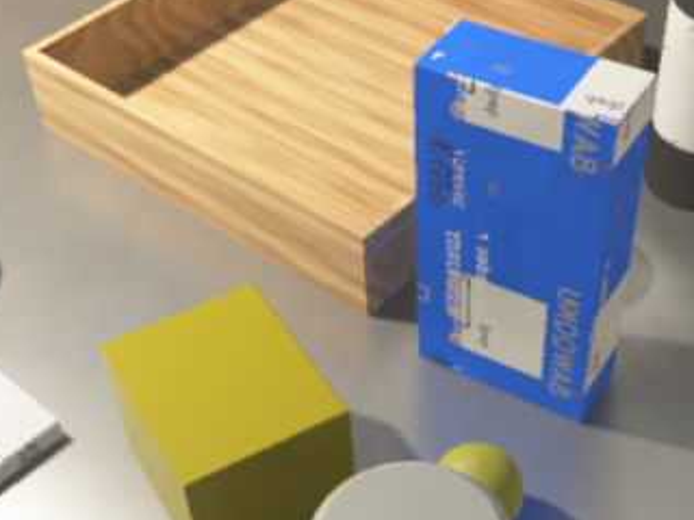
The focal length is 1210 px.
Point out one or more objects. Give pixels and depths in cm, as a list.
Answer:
- box [230, 430]: 47.6 cm

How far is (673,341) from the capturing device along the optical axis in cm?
59.5

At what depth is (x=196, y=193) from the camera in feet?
2.21

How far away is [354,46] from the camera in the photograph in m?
0.80

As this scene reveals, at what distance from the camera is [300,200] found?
0.61 m

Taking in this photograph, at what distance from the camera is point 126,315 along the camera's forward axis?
2.069 feet

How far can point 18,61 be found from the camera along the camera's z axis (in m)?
0.81

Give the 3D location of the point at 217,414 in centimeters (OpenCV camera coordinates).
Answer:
(-5.2, 6.2, 48.3)

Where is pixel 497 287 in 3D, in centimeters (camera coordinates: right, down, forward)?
(6.7, 1.2, 53.4)

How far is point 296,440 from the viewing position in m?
0.47

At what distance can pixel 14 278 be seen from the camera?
657 mm
